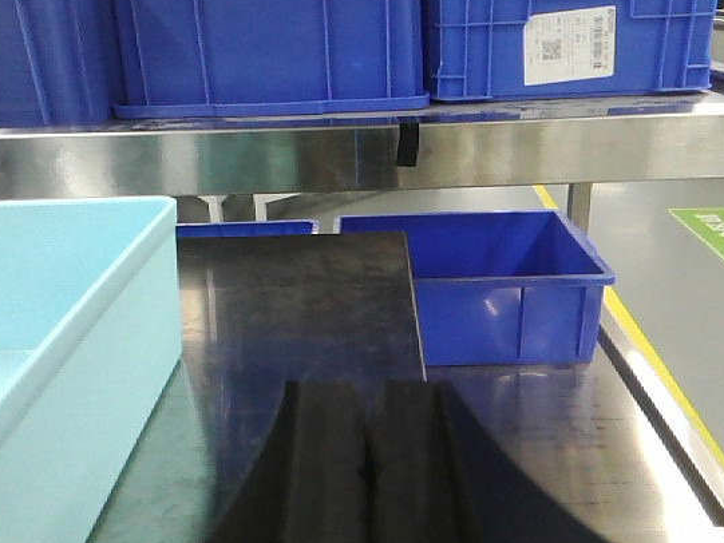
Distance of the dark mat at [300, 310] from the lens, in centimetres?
48.5 centimetres
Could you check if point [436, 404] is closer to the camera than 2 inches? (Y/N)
N
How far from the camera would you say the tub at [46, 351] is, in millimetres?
240 millimetres
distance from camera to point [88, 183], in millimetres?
594 millimetres
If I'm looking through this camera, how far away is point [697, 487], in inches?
36.2 inches
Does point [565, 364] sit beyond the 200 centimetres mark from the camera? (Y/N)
N
